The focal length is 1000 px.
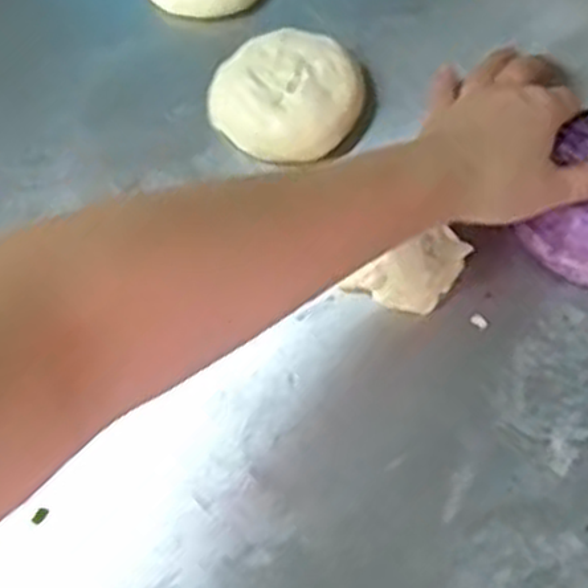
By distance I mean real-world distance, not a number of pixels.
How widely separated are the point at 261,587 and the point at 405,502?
0.085m

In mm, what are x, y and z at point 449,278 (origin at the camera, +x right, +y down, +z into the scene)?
(85, -9, 553)

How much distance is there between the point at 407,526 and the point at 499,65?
0.832 feet

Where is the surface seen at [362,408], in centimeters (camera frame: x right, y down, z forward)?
(3.6, 6.1, 54.2)

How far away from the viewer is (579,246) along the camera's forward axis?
529 mm

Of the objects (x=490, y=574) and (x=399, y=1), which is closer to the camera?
(x=490, y=574)

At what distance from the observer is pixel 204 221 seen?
35.3 centimetres

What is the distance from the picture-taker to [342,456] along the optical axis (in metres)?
0.531

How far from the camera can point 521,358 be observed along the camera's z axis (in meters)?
0.548

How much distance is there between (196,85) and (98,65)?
0.215 ft

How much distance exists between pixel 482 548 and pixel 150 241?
0.271m

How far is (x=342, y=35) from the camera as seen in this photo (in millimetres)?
630

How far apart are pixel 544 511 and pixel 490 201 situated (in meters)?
0.164

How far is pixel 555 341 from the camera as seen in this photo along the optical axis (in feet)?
1.809

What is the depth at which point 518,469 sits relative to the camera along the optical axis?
0.529 metres

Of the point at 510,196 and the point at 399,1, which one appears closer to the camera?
the point at 510,196

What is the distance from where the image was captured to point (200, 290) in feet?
1.148

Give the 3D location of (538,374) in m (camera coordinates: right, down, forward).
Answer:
(0.131, 0.043, 0.545)

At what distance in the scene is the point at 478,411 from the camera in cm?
53.9

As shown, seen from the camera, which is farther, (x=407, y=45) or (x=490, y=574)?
(x=407, y=45)
